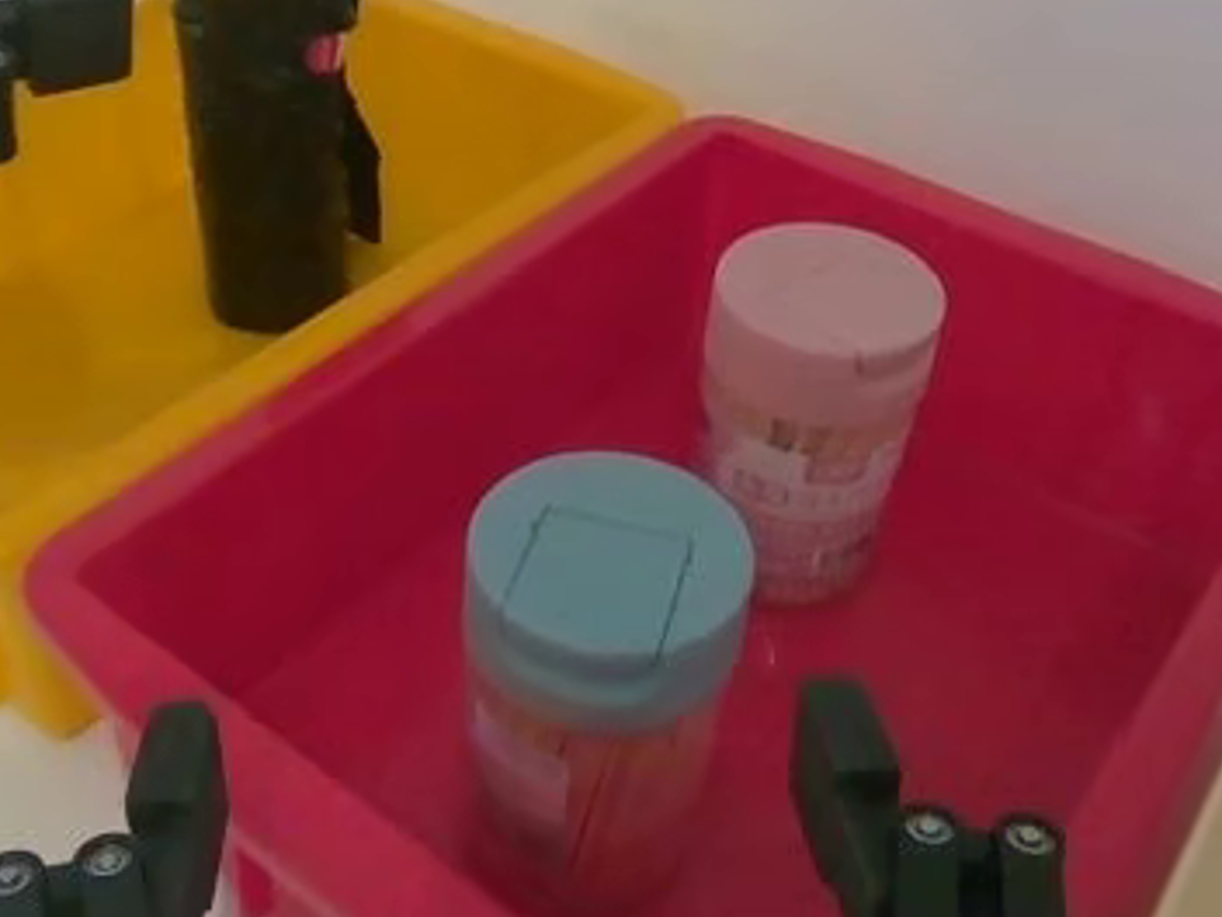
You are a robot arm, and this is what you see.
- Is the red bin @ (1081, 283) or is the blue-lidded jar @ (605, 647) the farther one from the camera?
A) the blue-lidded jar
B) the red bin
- B
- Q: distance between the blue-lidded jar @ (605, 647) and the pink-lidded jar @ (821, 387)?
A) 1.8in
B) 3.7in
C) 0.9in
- B
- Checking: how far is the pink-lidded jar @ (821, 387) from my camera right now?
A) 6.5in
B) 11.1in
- B
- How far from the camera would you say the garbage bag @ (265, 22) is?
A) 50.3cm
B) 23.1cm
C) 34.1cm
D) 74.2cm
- C
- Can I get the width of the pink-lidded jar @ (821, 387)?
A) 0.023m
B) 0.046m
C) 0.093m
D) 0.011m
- B
